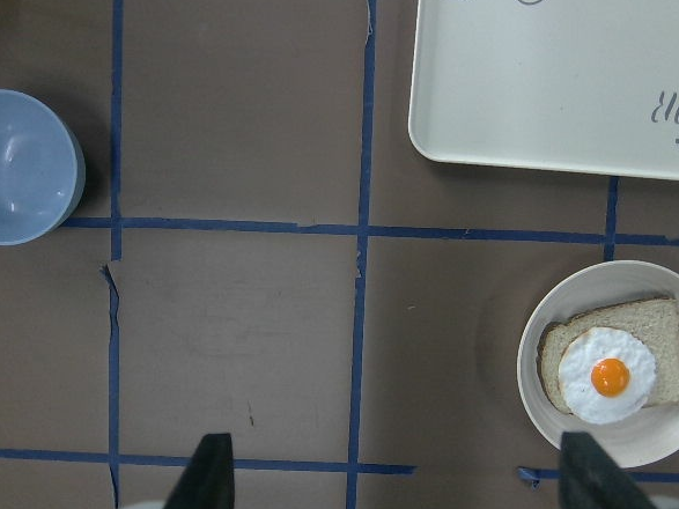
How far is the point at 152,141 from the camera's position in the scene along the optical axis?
51.9 centimetres

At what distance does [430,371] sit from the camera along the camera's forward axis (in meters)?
0.529

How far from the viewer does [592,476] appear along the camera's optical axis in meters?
0.123

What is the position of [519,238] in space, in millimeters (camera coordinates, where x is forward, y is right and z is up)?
(518, 175, 15)

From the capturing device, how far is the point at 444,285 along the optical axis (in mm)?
523

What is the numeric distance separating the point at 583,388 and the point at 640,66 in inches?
12.19

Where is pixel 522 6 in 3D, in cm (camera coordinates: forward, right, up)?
(50.2, 17.2, 23.4)

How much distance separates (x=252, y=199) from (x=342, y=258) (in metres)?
0.104

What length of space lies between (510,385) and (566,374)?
54 mm

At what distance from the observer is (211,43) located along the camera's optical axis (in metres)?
0.511

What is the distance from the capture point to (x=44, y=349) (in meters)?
0.535

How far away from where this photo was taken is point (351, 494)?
0.539 m

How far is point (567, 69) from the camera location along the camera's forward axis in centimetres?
50.5

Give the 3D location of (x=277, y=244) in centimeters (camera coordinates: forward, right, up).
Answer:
(52.3, -6.1, 1.0)

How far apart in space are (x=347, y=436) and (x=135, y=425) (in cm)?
21.1

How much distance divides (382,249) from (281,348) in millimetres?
139

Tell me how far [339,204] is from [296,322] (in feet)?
0.404

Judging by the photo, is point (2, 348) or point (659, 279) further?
point (2, 348)

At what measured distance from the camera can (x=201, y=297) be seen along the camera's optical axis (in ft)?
1.734

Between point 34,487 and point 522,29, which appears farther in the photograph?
point 34,487

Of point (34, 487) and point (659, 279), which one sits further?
point (34, 487)
